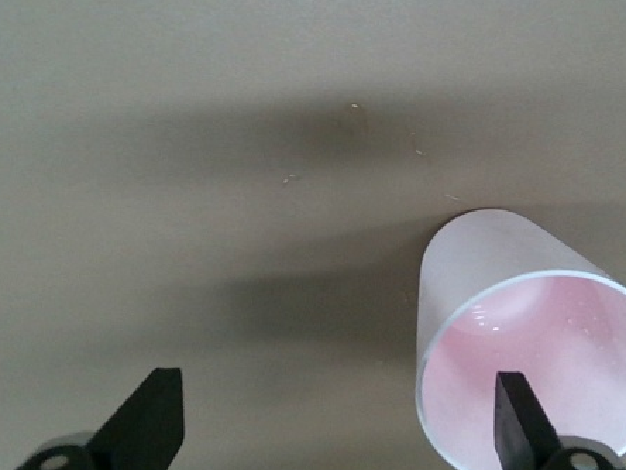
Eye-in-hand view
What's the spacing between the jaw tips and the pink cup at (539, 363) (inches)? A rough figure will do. 3 inches
